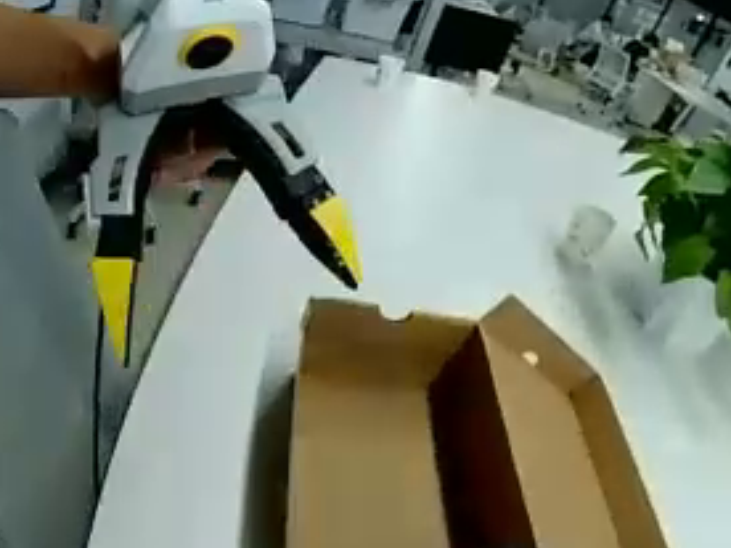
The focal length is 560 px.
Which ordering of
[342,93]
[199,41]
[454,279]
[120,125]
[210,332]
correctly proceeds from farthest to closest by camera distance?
[342,93], [454,279], [210,332], [120,125], [199,41]

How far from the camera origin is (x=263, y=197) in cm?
79.2

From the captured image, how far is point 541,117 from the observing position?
64.32 inches

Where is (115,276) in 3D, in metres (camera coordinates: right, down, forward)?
(-0.119, -0.005, 0.246)

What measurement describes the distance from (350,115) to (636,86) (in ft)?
16.961

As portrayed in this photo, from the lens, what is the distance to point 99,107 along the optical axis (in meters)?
0.270

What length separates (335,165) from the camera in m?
0.933

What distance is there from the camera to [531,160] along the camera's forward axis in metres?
1.228

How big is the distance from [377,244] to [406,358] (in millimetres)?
265

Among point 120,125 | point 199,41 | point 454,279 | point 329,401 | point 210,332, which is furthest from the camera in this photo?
point 454,279

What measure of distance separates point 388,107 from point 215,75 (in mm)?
1070

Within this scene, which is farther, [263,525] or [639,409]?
[639,409]

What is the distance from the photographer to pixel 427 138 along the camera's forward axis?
116.5 centimetres

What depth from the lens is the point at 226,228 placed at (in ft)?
2.319

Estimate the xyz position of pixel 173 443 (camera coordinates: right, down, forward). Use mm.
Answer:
(-163, 127, 427)

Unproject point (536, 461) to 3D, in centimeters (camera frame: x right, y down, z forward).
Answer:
(12.6, 13.9, 38.4)

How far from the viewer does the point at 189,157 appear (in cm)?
32.0

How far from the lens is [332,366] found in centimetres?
50.5

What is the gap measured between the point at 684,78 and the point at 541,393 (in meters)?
6.087

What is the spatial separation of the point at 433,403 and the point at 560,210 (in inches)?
24.95

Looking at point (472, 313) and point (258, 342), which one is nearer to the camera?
point (258, 342)

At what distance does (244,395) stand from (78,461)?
16.1cm
